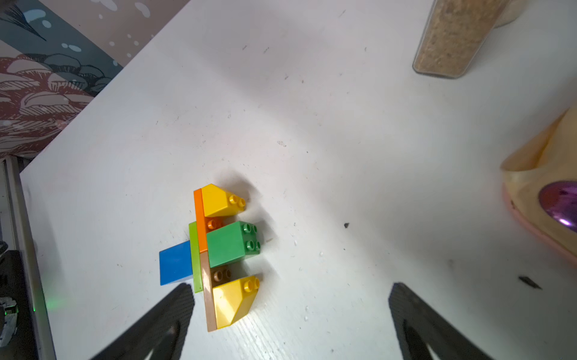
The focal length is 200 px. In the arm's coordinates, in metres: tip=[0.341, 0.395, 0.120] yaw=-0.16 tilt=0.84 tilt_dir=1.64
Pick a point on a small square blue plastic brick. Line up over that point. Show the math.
Small square blue plastic brick: at (175, 259)
Going straight down, the gripper lands at: (318, 274)
Error right in the picture ≈ -0.143 m
Error up in the picture ≈ 0.011 m
Picture right, in the arm's axes = (cos(yaw), sin(yaw)) = (cos(-0.16), sin(-0.16)) = (0.987, -0.159)
Picture up, in the arm's axes = (-sin(yaw), cos(yaw)) = (0.159, 0.987)
Move = error right × picture right + error up × picture up = -0.143 × (0.987, -0.159) + 0.011 × (0.159, 0.987) = (-0.139, 0.034) m
Target = tip + move = (0.341, 0.395) + (-0.139, 0.034) = (0.202, 0.429) m
Distance to move = √((-0.139)² + 0.034²) = 0.143 m
Already lined up (within 0.02 m)? 0.143 ≥ 0.02, so no
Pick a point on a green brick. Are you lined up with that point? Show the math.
Green brick: at (233, 243)
Going straight down, the gripper lands at: (318, 274)
Error right in the picture ≈ -0.075 m
Error up in the picture ≈ 0.026 m
Picture right, in the arm's axes = (cos(yaw), sin(yaw)) = (cos(-0.16), sin(-0.16)) = (0.987, -0.159)
Picture up, in the arm's axes = (-sin(yaw), cos(yaw)) = (0.159, 0.987)
Move = error right × picture right + error up × picture up = -0.075 × (0.987, -0.159) + 0.026 × (0.159, 0.987) = (-0.070, 0.038) m
Target = tip + move = (0.341, 0.395) + (-0.070, 0.038) = (0.271, 0.433) m
Distance to move = √((-0.070)² + 0.038²) = 0.080 m
Lined up (within 0.02 m)? 0.080 ≥ 0.02, so no
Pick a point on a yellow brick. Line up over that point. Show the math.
Yellow brick: at (221, 203)
Going straight down, the gripper lands at: (318, 274)
Error right in the picture ≈ -0.092 m
Error up in the picture ≈ 0.063 m
Picture right, in the arm's axes = (cos(yaw), sin(yaw)) = (cos(-0.16), sin(-0.16)) = (0.987, -0.159)
Picture up, in the arm's axes = (-sin(yaw), cos(yaw)) = (0.159, 0.987)
Move = error right × picture right + error up × picture up = -0.092 × (0.987, -0.159) + 0.063 × (0.159, 0.987) = (-0.081, 0.077) m
Target = tip + move = (0.341, 0.395) + (-0.081, 0.077) = (0.260, 0.472) m
Distance to move = √((-0.081)² + 0.077²) = 0.112 m
Already lined up (within 0.02 m)? 0.112 ≥ 0.02, so no
